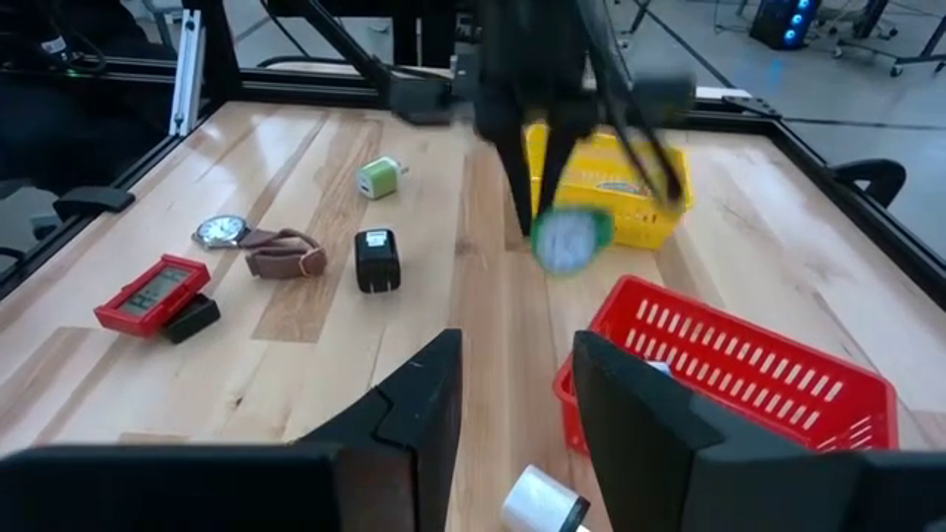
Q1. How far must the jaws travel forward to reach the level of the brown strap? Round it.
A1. 24 cm

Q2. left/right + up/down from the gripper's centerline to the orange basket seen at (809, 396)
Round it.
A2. right 18 cm, down 11 cm

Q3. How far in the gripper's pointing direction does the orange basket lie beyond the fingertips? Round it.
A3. 13 cm

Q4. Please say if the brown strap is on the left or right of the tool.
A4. left

